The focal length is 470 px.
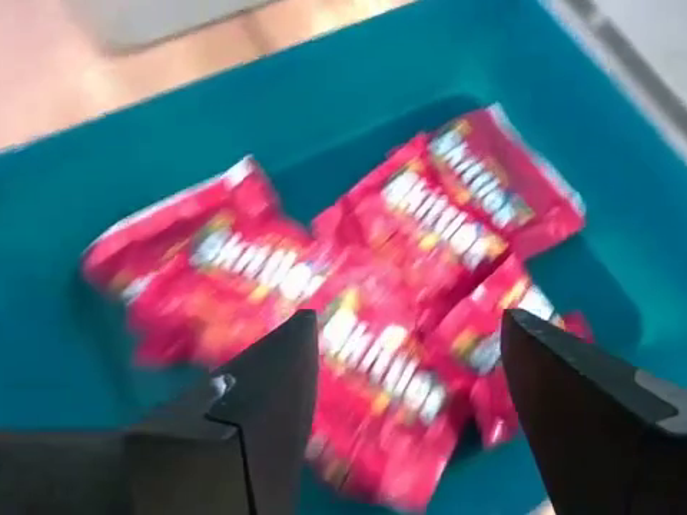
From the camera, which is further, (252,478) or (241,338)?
(241,338)

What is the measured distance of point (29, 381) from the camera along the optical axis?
0.16 meters

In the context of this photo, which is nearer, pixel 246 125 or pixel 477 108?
pixel 246 125

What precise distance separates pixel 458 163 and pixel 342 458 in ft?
0.48

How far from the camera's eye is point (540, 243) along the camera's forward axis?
0.22 metres

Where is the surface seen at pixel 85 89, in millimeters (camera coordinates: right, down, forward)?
(-139, -91, 260)

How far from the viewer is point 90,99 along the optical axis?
257 mm

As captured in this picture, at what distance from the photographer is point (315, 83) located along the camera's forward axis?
0.690 ft

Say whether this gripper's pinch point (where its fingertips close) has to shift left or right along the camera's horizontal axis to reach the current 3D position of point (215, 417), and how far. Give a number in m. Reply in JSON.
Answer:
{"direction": "left", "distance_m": 0.035}

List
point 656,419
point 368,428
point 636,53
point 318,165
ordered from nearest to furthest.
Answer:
point 656,419 → point 368,428 → point 318,165 → point 636,53

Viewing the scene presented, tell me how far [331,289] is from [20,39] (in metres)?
0.23

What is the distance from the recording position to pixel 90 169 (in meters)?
0.19

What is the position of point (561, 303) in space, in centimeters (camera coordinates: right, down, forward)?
(10.7, 2.3, 21.9)

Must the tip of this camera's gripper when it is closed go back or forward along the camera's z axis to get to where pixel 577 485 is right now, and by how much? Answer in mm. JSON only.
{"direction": "back", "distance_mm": 35}

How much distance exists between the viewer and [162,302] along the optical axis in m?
0.19

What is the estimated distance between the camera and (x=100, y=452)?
0.04m

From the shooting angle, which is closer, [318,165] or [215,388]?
[215,388]

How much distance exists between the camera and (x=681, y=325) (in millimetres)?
191

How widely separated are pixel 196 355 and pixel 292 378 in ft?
0.44

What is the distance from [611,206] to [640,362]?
0.244 feet

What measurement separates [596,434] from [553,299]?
0.17 meters

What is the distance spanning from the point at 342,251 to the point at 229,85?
8.3 centimetres

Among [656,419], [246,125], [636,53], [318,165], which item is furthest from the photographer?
[636,53]

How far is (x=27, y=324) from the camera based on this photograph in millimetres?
177

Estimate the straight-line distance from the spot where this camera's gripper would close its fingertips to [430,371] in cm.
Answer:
8.7

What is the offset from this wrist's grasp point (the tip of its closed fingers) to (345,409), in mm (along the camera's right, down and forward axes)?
(-18, 41, 73)

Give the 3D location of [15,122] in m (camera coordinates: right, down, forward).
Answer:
(-0.169, -0.070, 0.251)
